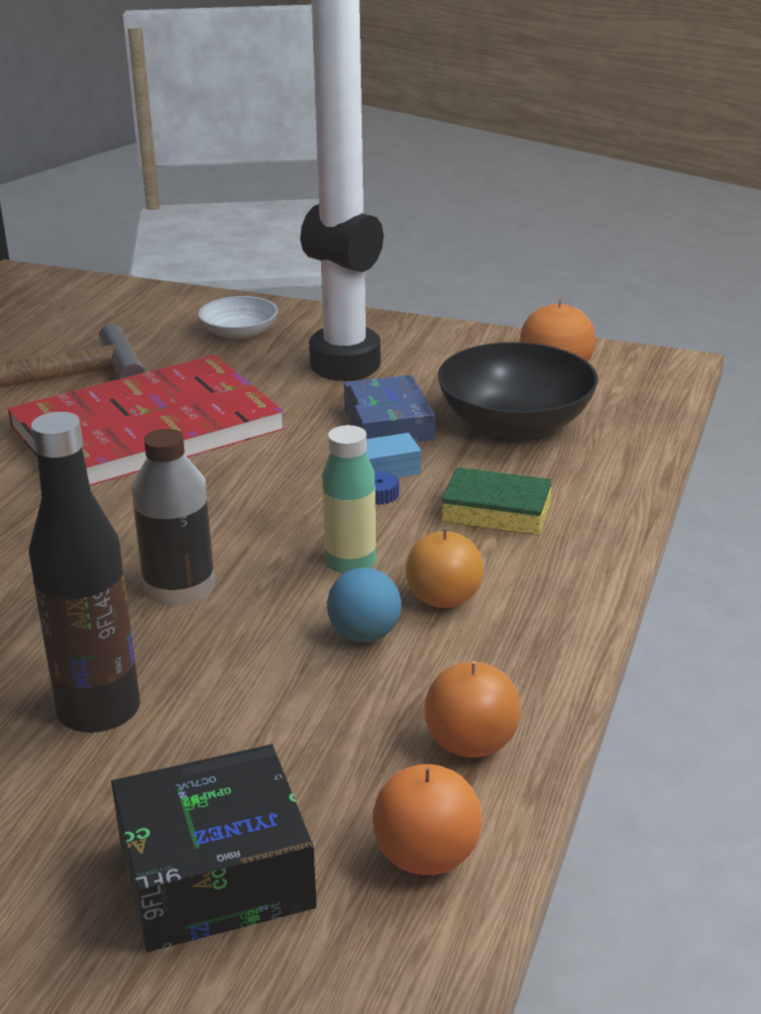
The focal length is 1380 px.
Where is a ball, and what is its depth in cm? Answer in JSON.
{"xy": [364, 605], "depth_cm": 102.0}
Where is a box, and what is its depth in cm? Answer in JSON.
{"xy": [389, 407], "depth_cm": 132.8}
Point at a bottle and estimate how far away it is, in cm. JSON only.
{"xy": [171, 523], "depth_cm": 106.0}
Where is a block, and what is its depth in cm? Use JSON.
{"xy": [394, 455], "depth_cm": 125.6}
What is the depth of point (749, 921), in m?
1.807
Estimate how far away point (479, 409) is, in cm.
128.0
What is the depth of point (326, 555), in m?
1.142
